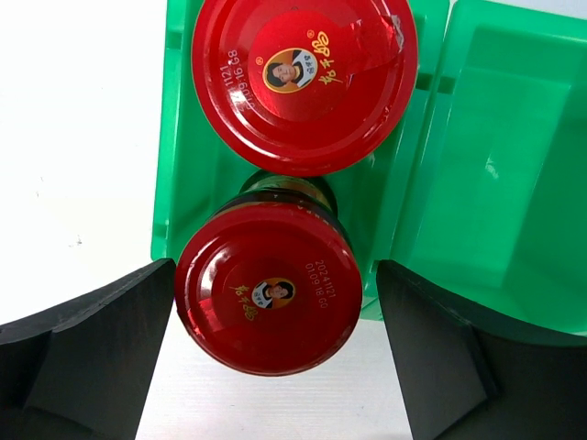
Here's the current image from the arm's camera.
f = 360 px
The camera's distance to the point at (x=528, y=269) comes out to 236 millimeters.
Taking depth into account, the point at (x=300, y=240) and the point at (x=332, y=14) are 66 millimeters apart.
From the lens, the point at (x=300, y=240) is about 116 millimeters away.
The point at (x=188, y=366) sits 293 millimeters from the camera.
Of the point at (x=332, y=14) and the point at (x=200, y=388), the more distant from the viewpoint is the point at (x=200, y=388).
